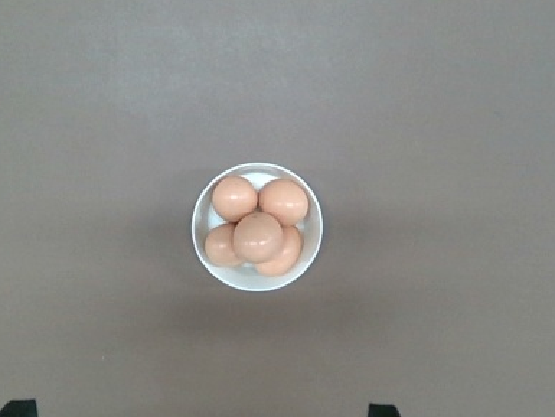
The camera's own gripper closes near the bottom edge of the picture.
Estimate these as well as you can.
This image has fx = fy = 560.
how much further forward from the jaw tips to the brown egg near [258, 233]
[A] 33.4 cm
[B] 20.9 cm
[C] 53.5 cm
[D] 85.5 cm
[A]

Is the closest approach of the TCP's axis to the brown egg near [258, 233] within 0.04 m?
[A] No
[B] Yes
[B]

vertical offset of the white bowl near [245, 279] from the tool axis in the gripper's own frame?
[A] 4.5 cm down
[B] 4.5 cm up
[A]

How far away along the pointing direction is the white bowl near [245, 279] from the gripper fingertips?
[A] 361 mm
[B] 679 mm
[A]

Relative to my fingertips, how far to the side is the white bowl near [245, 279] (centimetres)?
1.6 cm right

